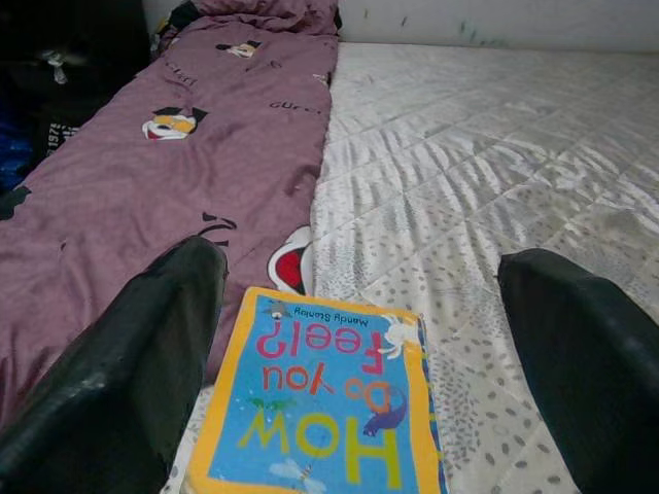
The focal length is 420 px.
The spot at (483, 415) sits 32.7 cm from the camera.
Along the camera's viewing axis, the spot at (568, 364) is 7.5 cm out.
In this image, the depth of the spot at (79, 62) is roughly 102.8 cm.
